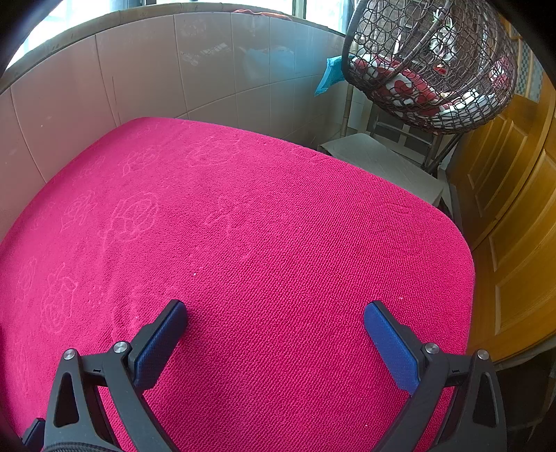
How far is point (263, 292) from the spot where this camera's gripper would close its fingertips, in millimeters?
9

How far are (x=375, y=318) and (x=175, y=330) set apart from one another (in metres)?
0.108

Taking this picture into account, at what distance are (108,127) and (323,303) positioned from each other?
50.5cm

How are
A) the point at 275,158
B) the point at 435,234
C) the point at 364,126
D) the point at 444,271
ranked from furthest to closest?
the point at 364,126 > the point at 275,158 > the point at 435,234 > the point at 444,271

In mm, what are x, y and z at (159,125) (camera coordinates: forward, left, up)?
(298, 201, 200)

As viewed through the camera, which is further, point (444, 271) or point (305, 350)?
point (444, 271)

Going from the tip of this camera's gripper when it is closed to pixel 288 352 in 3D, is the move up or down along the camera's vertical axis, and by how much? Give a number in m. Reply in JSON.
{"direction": "down", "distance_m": 0.028}

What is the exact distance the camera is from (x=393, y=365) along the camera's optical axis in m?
0.074

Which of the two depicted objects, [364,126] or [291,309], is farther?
[364,126]

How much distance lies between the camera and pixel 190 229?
163mm

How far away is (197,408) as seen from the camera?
9.4cm

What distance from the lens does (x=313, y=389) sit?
0.316 ft

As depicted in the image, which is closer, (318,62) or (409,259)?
(409,259)

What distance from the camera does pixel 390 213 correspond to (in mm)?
174

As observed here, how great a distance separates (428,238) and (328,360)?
0.451 feet

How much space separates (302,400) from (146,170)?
0.890ft

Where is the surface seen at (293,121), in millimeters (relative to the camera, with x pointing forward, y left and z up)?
(951, -96, 584)

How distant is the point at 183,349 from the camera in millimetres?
114

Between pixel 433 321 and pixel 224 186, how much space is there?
20.9 cm

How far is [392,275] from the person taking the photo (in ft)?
0.450

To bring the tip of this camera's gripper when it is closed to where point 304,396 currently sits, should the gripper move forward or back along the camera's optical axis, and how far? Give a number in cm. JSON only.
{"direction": "back", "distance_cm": 3.5}

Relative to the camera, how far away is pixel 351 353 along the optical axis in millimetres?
108

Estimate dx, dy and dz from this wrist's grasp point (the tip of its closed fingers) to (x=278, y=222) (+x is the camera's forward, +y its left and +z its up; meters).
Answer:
(0.038, -0.002, 0.049)

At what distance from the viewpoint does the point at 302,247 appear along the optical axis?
0.501 feet

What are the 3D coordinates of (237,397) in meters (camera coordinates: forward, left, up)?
(0.096, 0.021, -0.090)

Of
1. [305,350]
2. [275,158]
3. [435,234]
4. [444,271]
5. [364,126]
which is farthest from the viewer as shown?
[364,126]

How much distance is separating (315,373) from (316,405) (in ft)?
0.065
